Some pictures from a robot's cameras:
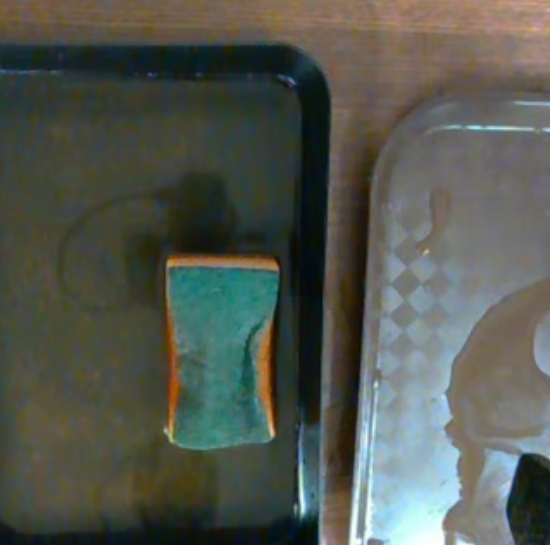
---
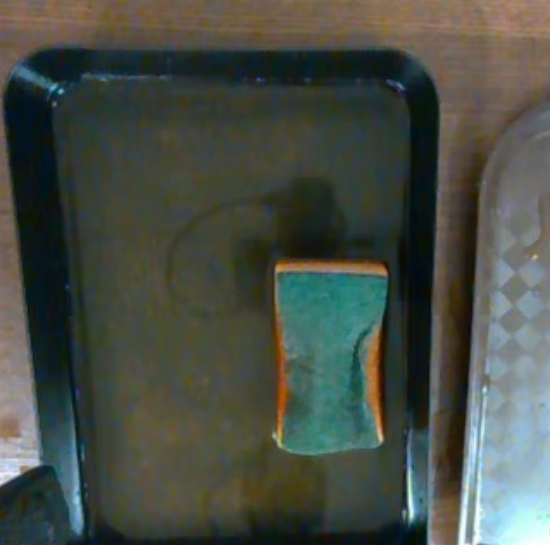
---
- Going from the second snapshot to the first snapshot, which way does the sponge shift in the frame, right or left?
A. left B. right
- A
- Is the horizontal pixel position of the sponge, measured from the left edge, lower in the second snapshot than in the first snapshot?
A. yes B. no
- B
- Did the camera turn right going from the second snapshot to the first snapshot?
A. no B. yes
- B
